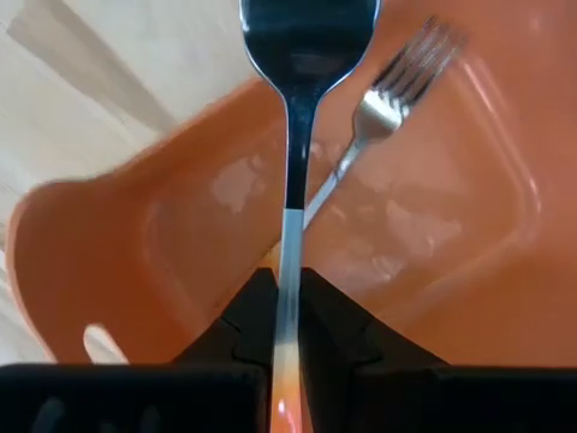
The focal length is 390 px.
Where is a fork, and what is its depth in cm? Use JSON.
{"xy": [400, 85], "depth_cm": 17.5}
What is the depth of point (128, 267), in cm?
18.3
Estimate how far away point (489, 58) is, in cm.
17.1
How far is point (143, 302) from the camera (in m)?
0.18
